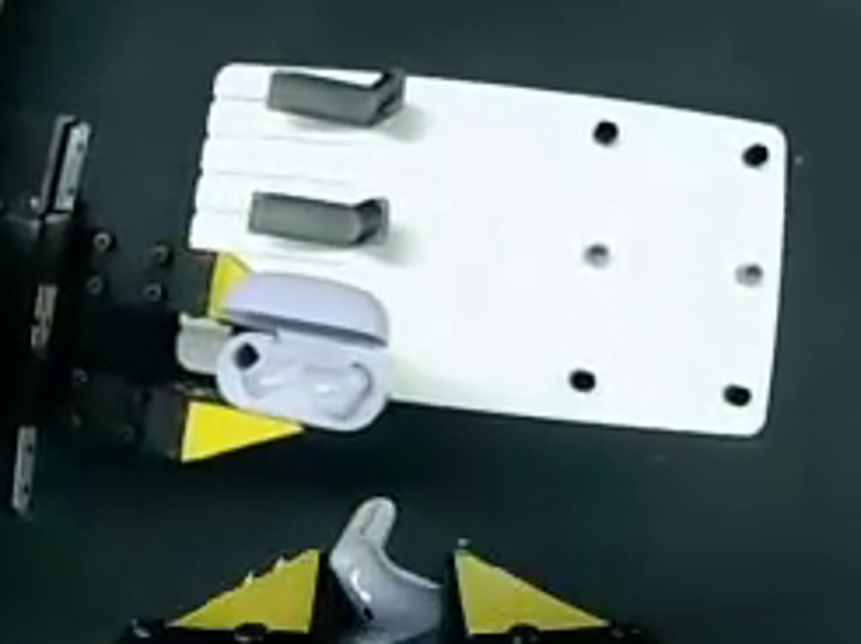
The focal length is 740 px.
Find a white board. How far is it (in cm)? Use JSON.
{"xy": [572, 267], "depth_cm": 34.7}
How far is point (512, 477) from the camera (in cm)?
35.3
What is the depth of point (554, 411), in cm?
34.5
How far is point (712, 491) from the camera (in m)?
0.342
